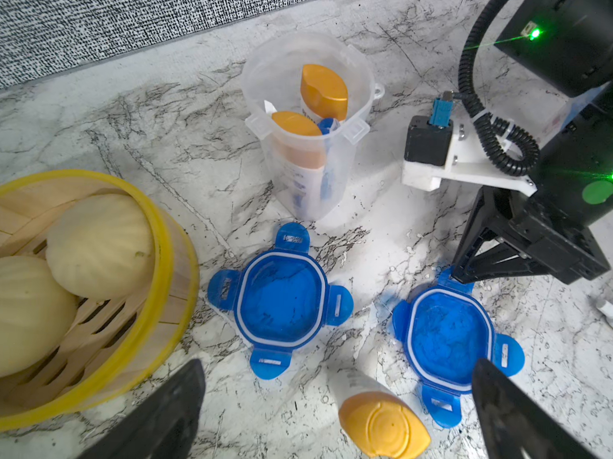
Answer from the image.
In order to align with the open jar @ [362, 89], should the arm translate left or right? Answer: right
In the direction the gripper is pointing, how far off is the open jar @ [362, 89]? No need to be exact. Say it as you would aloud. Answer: thirteen centimetres
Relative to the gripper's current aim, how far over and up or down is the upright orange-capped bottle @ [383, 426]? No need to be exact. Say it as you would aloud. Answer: right two centimetres, down five centimetres
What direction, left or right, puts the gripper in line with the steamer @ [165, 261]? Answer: left
